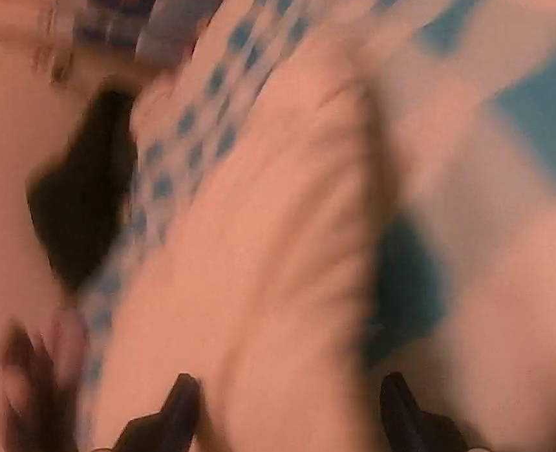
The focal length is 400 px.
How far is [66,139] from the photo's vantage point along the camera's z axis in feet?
4.261

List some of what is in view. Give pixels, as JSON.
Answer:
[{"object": "jacket", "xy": [261, 304]}]

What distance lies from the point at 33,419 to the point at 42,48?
1.180 meters

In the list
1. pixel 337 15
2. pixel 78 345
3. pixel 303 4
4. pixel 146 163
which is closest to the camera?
pixel 337 15

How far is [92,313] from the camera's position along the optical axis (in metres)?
0.761

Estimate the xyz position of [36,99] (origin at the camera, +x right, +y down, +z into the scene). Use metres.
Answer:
(-0.881, -0.495, 1.230)

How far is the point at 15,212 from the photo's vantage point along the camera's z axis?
3.602 ft

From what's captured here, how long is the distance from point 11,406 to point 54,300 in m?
0.478

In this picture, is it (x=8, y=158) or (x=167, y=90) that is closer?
(x=167, y=90)

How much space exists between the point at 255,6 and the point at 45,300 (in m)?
0.932

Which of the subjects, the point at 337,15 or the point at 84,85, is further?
the point at 84,85

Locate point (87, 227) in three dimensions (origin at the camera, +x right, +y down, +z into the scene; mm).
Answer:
(-510, -8, 990)

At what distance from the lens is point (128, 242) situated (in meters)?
0.861

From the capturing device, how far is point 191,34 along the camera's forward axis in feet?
3.374

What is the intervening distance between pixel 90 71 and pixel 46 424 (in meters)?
1.112

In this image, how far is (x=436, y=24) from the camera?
197 mm

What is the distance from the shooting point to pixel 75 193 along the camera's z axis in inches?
39.25

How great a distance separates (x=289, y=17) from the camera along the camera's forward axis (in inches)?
20.35
